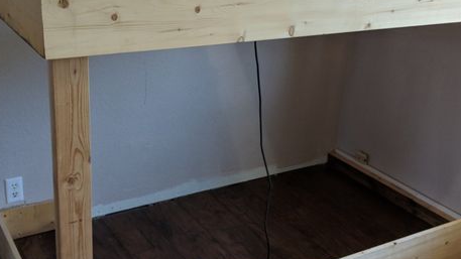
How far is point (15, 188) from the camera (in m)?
2.182
